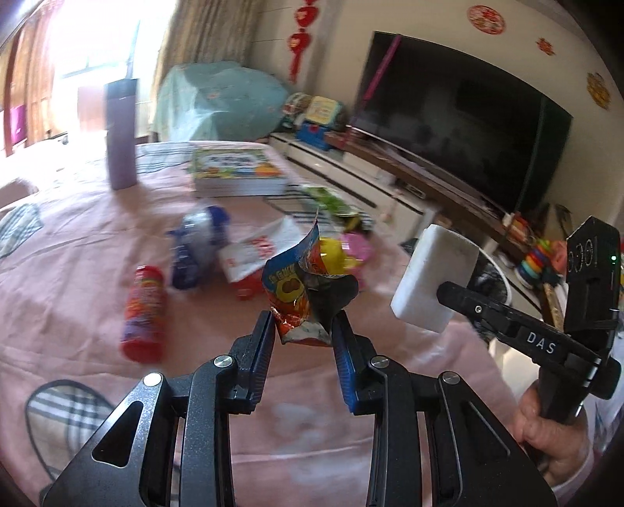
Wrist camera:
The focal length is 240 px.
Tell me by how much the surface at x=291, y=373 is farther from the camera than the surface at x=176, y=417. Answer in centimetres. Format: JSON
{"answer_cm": 11.7}
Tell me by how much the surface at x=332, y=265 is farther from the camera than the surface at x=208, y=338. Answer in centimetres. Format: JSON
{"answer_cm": 5.6}
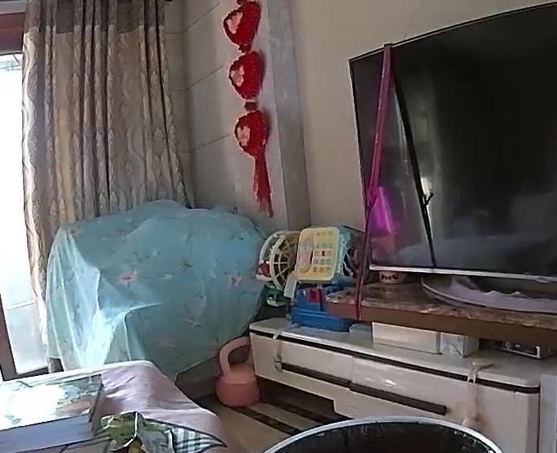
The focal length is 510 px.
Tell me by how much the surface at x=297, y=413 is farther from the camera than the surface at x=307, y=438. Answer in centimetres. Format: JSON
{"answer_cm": 130.3}
